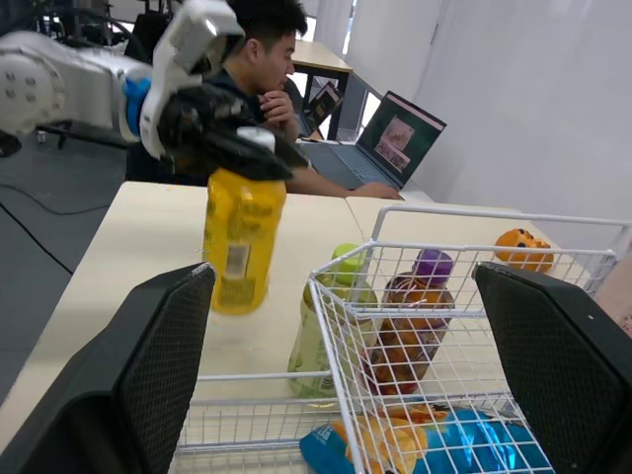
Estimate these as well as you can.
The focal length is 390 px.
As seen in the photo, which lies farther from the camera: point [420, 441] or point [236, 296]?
My answer is point [236, 296].
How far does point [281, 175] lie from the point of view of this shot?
26.5 cm or so.
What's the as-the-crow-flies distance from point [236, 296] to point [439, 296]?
About 16.6 cm.
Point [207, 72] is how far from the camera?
Roughly 28.2 cm from the viewpoint.
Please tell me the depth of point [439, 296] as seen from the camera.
About 31.6 cm from the camera.
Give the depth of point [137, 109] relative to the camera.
Around 28.2 cm.
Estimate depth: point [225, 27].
24.9 cm from the camera.
